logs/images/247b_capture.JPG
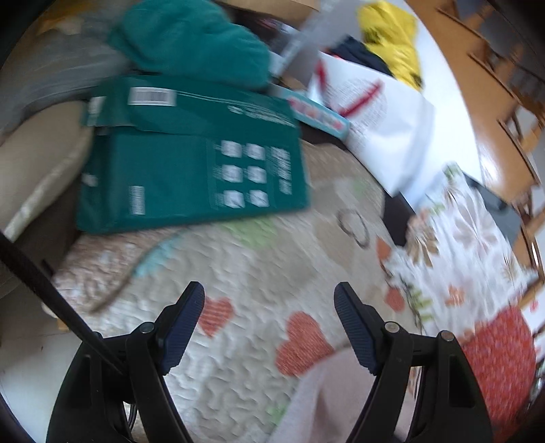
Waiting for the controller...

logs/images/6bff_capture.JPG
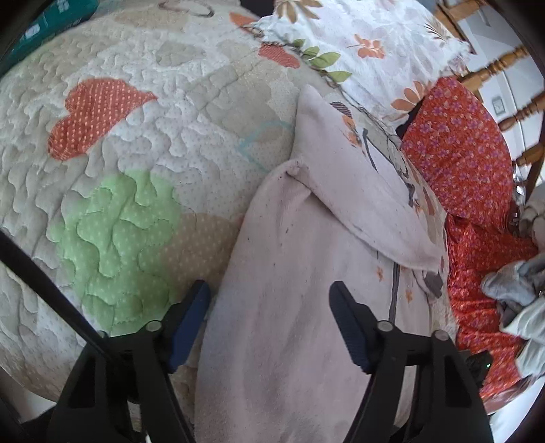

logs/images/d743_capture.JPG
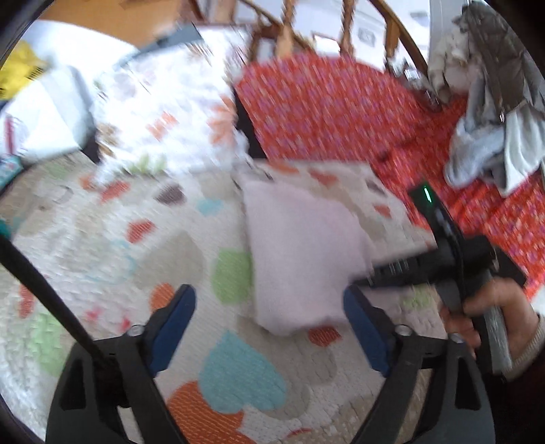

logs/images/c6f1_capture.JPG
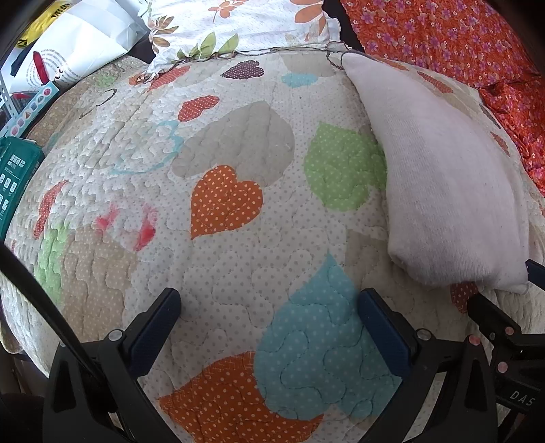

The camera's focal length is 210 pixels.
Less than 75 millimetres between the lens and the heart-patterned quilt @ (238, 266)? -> no
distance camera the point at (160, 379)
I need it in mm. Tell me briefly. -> Roughly 87 millimetres.
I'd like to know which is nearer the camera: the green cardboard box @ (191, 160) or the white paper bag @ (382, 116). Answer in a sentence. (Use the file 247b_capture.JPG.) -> The nearer one is the green cardboard box.
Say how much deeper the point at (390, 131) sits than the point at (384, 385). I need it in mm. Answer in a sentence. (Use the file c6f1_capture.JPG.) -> The point at (390, 131) sits 37 millimetres further back.
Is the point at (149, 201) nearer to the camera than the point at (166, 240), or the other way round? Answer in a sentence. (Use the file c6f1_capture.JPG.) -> The nearer one is the point at (166, 240).
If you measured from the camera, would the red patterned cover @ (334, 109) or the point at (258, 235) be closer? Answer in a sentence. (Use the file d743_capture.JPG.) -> I'd say the point at (258, 235).
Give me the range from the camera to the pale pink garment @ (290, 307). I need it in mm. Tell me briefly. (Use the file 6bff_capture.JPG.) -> Approximately 147 millimetres.
